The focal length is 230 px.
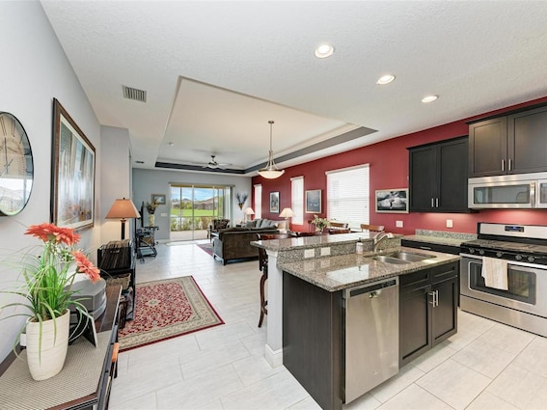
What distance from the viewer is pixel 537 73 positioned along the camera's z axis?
2.43m

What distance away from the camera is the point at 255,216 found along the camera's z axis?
10140 millimetres

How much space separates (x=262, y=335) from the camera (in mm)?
2592

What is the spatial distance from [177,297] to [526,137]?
16.9ft

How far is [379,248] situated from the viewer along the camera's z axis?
109 inches

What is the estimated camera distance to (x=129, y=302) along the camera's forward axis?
2947 millimetres

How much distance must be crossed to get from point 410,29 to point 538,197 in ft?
8.63

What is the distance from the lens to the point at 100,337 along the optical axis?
45.4 inches

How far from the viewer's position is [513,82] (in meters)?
2.58

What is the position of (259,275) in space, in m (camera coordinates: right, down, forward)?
(-0.31, 1.45, 4.66)

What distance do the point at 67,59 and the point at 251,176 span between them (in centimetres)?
824

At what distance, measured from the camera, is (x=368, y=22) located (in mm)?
1690

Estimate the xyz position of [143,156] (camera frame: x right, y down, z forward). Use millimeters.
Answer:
(-3564, -1310, 6054)

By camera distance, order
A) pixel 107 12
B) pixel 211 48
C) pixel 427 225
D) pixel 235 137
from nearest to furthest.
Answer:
pixel 107 12, pixel 211 48, pixel 427 225, pixel 235 137

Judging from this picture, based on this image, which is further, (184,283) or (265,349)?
(184,283)

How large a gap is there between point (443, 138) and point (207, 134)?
456 centimetres

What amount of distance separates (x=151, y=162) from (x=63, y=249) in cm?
666

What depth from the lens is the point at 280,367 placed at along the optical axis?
2092 mm

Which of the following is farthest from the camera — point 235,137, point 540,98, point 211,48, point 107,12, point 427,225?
point 235,137

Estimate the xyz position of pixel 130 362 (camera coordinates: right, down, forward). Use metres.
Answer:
(-1.36, 1.49, 2.10)

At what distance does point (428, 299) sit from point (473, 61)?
7.39ft

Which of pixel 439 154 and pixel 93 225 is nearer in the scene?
pixel 93 225

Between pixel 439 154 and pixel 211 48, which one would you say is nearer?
pixel 211 48
